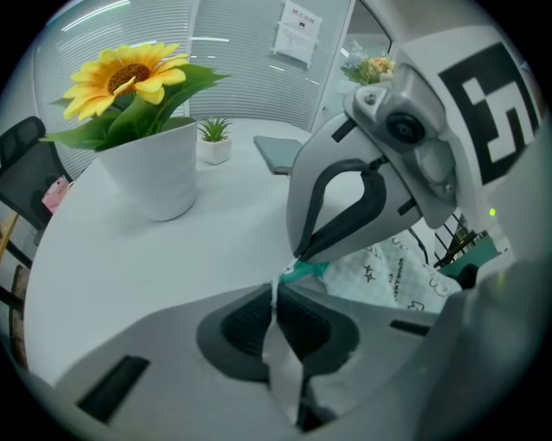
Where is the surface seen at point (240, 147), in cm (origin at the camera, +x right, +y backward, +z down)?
(-8.9, -30.6, -19.0)

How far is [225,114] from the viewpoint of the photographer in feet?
2.425

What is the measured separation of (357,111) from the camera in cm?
6.5

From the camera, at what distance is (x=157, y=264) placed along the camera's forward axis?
9.6 centimetres

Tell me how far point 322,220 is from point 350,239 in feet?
0.251

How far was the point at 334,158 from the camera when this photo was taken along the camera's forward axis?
0.285ft

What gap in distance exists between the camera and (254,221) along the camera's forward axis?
15.5cm

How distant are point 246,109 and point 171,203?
1046mm

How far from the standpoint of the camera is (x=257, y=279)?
0.366 ft

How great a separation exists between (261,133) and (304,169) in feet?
1.460

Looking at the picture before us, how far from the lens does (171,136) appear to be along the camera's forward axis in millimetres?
75

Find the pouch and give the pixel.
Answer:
[392,270]

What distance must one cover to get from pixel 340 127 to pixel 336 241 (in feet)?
0.303

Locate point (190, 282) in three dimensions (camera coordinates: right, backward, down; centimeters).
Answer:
(-7.4, -9.6, 5.4)

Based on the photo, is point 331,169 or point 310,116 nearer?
point 331,169

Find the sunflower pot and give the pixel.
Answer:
(152, 171)

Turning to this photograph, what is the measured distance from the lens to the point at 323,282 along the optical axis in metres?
0.115

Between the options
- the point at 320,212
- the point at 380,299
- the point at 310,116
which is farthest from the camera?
the point at 310,116

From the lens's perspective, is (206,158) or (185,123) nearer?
(185,123)
